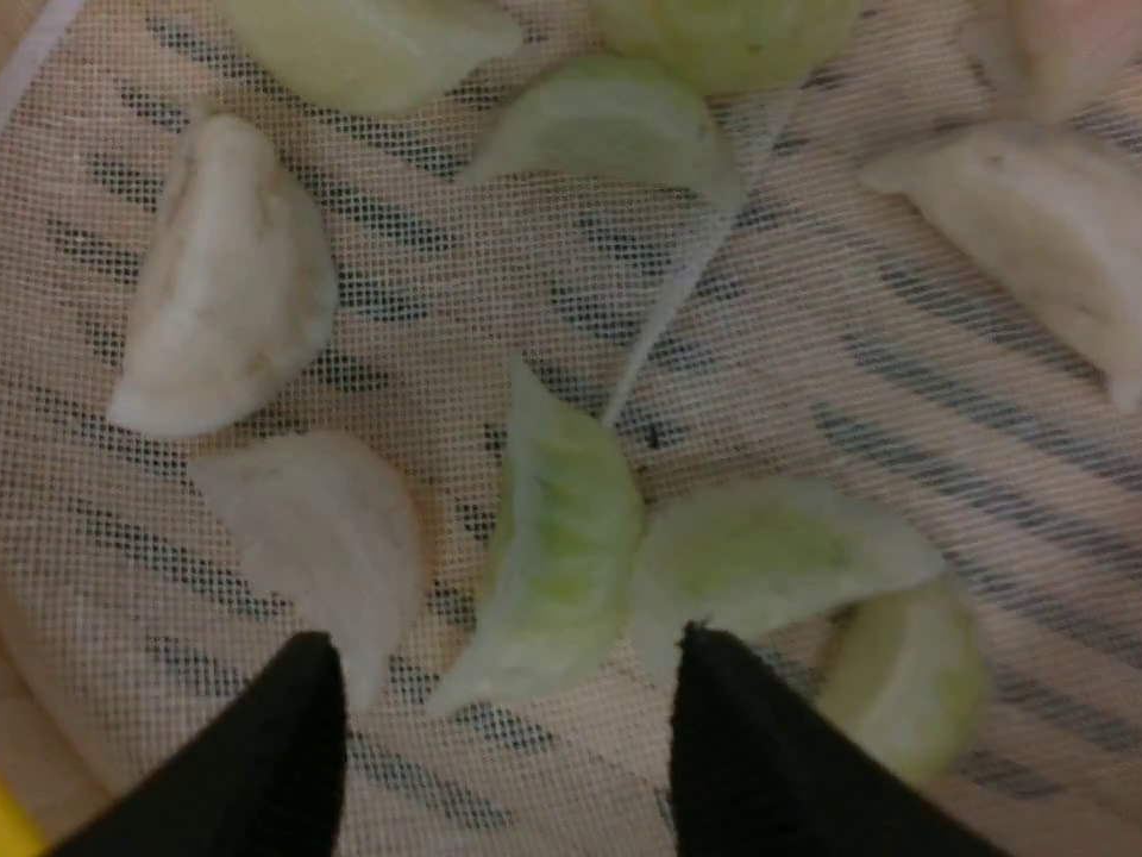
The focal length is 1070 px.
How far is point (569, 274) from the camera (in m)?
0.181
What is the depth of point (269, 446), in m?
0.166
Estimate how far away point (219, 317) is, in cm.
16.3
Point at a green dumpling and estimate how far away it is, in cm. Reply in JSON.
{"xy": [562, 542], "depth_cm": 16.7}
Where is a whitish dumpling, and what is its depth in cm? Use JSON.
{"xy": [318, 542], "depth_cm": 16.4}
